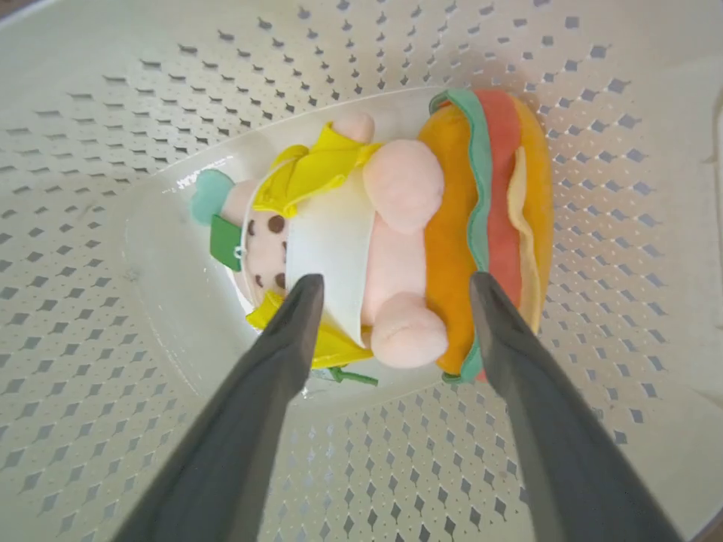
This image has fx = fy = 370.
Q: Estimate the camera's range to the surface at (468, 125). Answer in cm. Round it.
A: About 16 centimetres.
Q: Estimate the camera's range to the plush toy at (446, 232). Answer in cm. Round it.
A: About 16 centimetres.
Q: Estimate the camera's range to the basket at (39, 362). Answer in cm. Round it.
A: About 19 centimetres.
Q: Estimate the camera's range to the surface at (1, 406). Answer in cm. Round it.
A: About 17 centimetres.
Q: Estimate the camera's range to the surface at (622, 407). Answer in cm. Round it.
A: About 16 centimetres.
